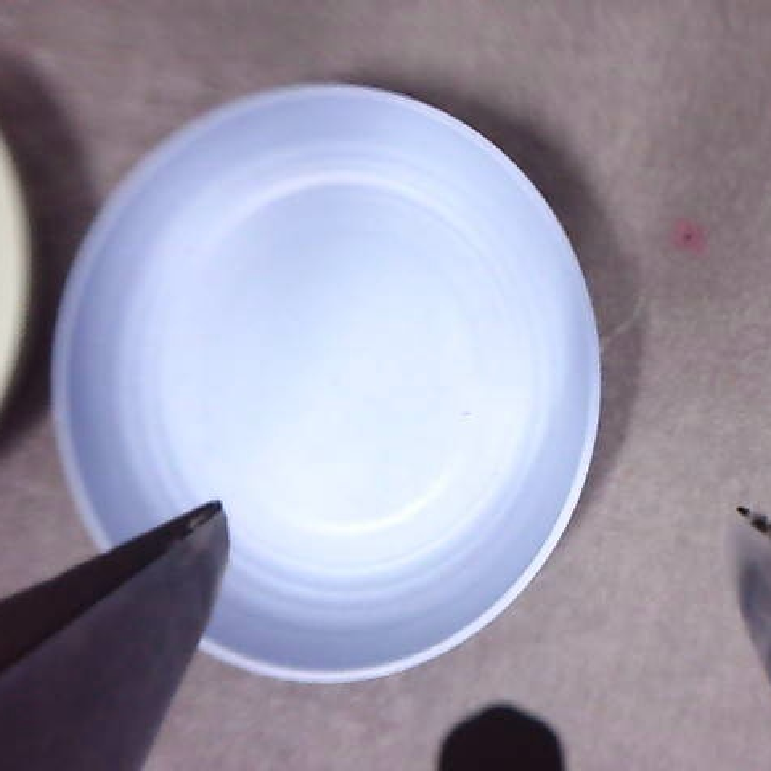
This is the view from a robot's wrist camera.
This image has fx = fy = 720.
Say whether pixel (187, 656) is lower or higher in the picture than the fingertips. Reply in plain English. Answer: Pixel (187, 656) is lower in the picture.
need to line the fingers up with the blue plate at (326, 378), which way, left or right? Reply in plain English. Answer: Left.
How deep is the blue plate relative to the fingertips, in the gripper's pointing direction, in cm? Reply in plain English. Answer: That'd be 14.1 centimeters.
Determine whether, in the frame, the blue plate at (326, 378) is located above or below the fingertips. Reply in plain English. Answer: In the frame, the blue plate at (326, 378) is above the fingertips.
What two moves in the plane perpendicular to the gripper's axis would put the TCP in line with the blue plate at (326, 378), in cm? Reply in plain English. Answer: Move the gripper 6.2 centimeters left and 2.5 centimeters down.
